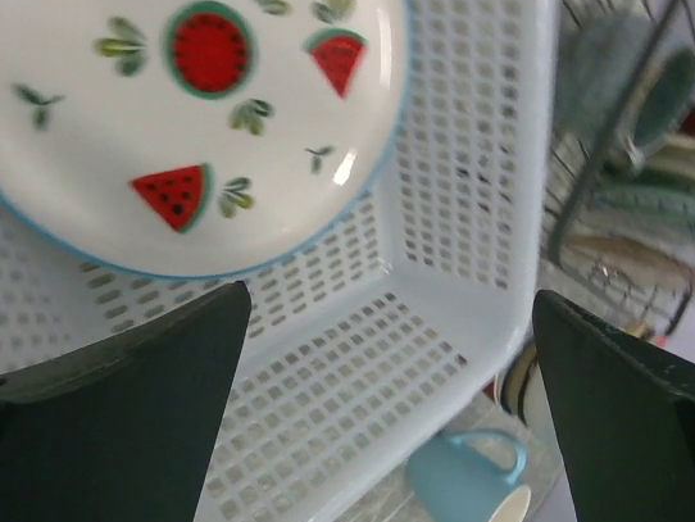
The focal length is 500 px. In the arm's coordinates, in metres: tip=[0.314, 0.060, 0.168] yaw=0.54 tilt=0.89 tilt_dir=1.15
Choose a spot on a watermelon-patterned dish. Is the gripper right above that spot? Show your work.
Watermelon-patterned dish: pixel (203, 78)
Going straight down, the gripper lands at: (193, 188)
Offset right in the picture ≈ 0.011 m
Offset up in the picture ≈ 0.050 m
Picture right, in the arm's axes = (cos(yaw), sin(yaw)) = (cos(0.54), sin(0.54)) = (0.858, 0.514)
Picture up, in the arm's axes = (-sin(yaw), cos(yaw)) = (-0.514, 0.858)
Move = offset right × picture right + offset up × picture up = 0.011 × (0.858, 0.514) + 0.050 × (-0.514, 0.858) = (-0.016, 0.049) m
New position = tip + move = (0.314, 0.060) + (-0.016, 0.049) = (0.298, 0.109) m
Length of the move = √((-0.016)² + 0.049²) = 0.052 m
Lined up (within 0.02 m)? 0.052 ≥ 0.02, so no
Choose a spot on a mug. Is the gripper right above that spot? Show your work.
Mug: pixel (477, 499)
Going straight down, the gripper lands at: (193, 188)
Offset right in the picture ≈ 0.178 m
Offset up in the picture ≈ -0.319 m
Picture right, in the arm's axes = (cos(yaw), sin(yaw)) = (cos(0.54), sin(0.54)) = (0.858, 0.514)
Picture up, in the arm's axes = (-sin(yaw), cos(yaw)) = (-0.514, 0.858)
Move = offset right × picture right + offset up × picture up = 0.178 × (0.858, 0.514) + (-0.319) × (-0.514, 0.858) = (0.317, -0.182) m
New position = tip + move = (0.314, 0.060) + (0.317, -0.182) = (0.631, -0.122) m
Length of the move = √(0.317² + (-0.182)²) = 0.366 m
Lined up (within 0.02 m)? 0.366 ≥ 0.02, so no
